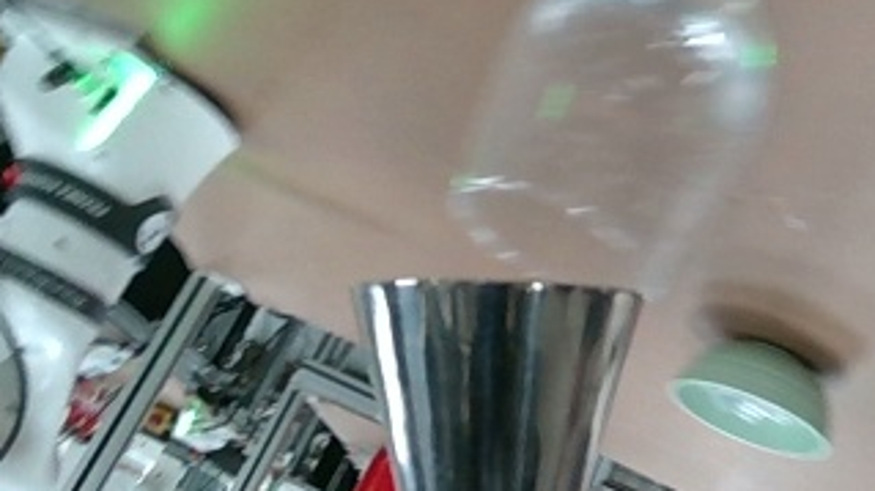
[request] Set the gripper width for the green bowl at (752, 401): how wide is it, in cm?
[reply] 11.6 centimeters.
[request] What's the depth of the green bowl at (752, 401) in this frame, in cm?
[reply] 82.8 centimeters.
